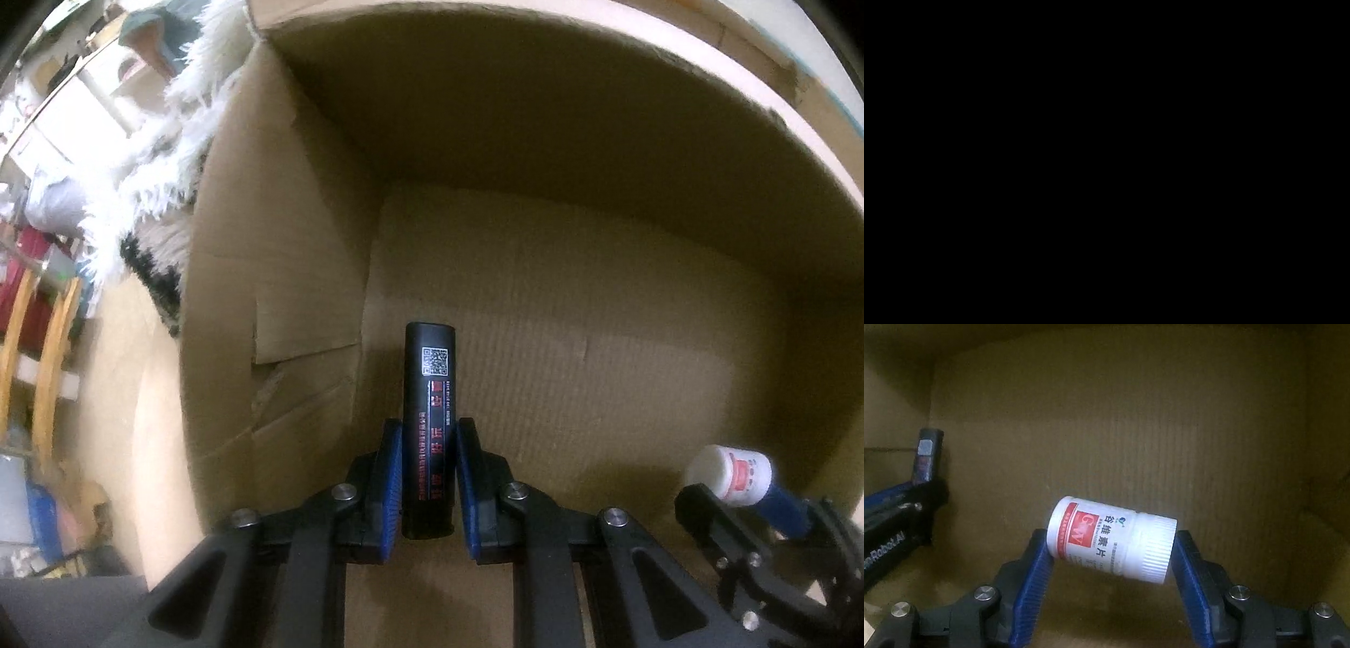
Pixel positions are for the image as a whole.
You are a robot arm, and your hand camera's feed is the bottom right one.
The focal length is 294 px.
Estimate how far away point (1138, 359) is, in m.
0.16
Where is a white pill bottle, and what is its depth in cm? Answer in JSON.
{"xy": [1111, 539], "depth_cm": 10.6}
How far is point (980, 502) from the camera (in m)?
0.20
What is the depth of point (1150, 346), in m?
0.16
